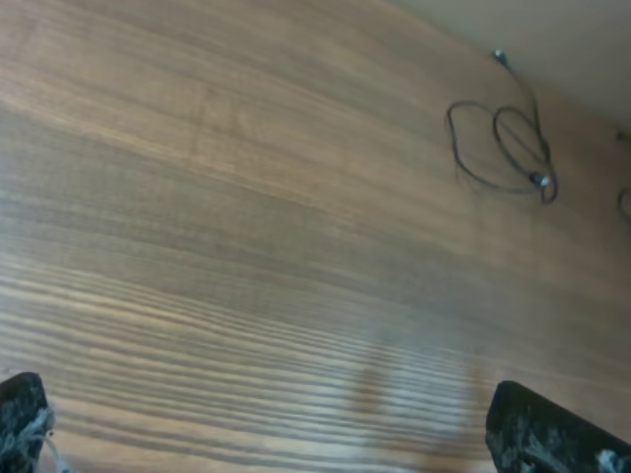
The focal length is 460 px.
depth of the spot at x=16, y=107 35.3 cm
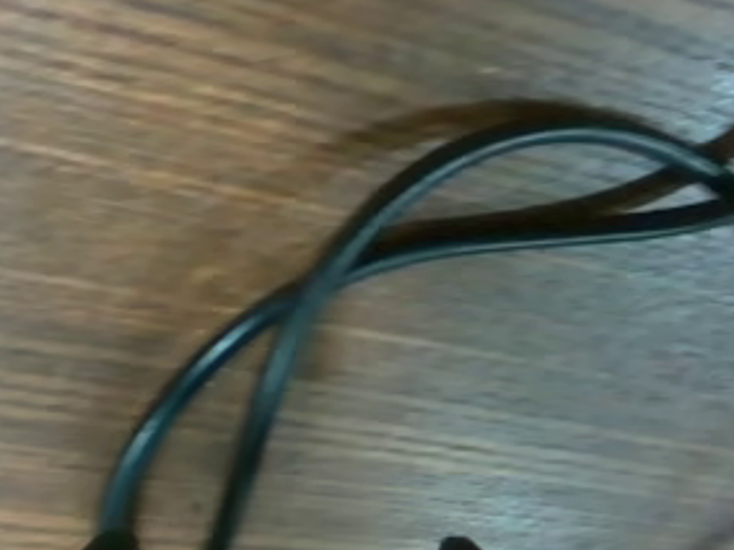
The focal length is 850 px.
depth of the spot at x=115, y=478 10.7 cm
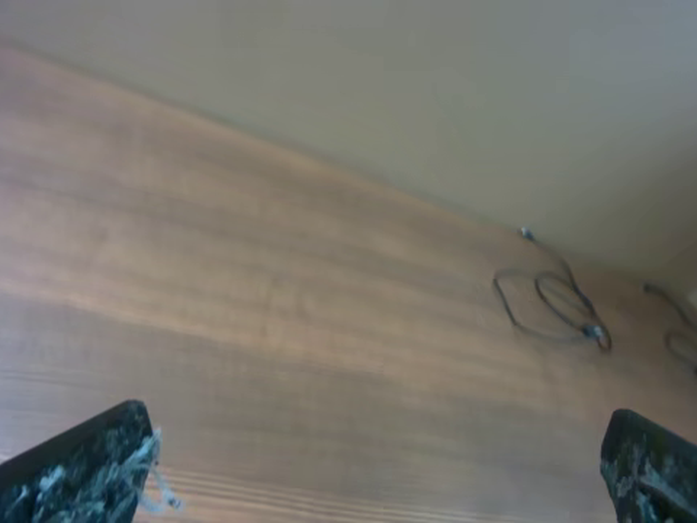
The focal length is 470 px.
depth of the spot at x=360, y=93 68.7 cm
